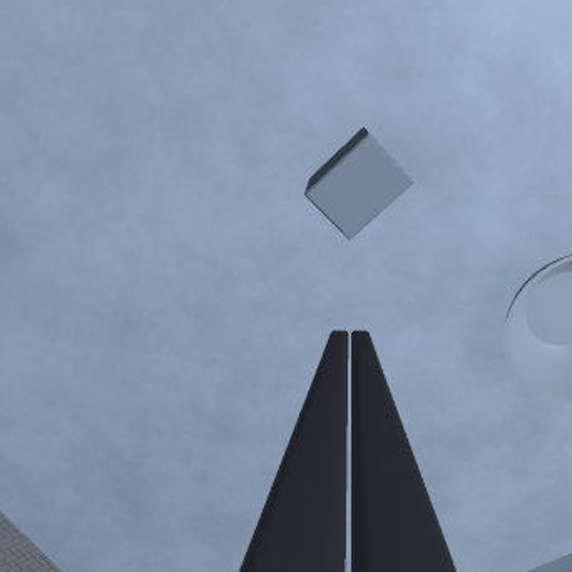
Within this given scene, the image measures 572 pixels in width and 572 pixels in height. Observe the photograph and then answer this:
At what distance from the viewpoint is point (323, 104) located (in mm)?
251

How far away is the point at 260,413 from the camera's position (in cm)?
35.1

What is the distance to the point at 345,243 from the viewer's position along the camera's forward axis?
28.6 centimetres

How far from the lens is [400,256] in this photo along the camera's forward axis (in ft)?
0.937

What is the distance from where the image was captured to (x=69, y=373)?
0.353m

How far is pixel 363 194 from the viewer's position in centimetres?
22.1

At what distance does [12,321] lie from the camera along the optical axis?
34.0cm
